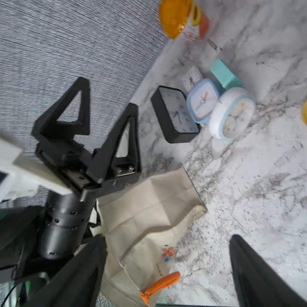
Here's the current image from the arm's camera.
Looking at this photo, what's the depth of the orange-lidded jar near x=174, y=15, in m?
0.384 m
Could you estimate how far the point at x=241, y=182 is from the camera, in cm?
38.8 cm
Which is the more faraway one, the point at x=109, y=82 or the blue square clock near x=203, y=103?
the point at x=109, y=82
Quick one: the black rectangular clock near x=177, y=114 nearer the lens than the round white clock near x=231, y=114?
no
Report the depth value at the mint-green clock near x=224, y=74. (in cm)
34.9 cm
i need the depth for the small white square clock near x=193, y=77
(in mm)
459 mm
